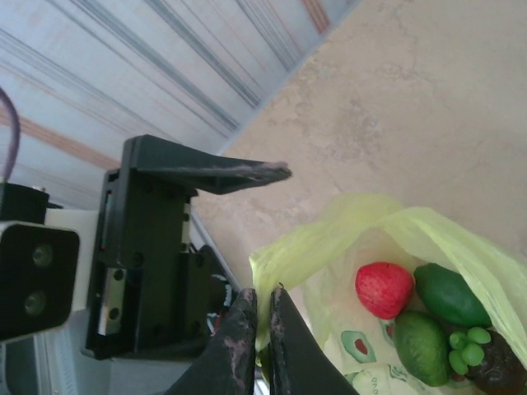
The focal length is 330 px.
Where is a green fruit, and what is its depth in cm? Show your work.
Pixel: (420, 337)
Endpoints: (397, 351), (448, 346)
Size in pixels = √((448 − 397)² + (351 − 346)²) = 51 px
True size ≈ 5.1 cm
Distance from the camera = focal length × true size ÷ size in pixels = 330 × 5.1 ÷ 51 = 33.0 cm
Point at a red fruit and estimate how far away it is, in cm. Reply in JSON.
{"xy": [383, 284], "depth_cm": 36.5}
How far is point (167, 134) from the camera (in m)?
0.693
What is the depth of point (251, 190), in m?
0.624
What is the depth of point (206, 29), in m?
0.593
